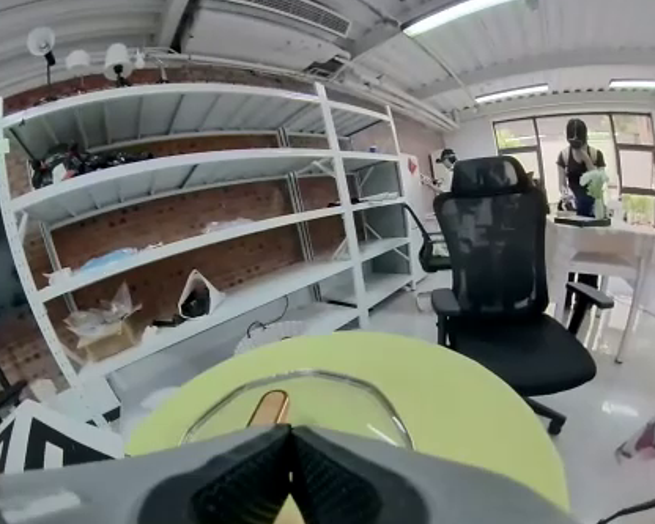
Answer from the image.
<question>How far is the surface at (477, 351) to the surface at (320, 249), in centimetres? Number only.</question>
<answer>192.5</answer>
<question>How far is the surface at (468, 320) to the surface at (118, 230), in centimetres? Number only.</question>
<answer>211.7</answer>
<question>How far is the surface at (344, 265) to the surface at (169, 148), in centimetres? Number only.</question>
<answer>159.9</answer>
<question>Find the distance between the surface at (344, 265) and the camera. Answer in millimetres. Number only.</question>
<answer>1895</answer>
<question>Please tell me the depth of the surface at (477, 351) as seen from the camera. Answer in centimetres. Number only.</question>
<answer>77.0</answer>
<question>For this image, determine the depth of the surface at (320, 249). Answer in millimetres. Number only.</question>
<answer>2539</answer>
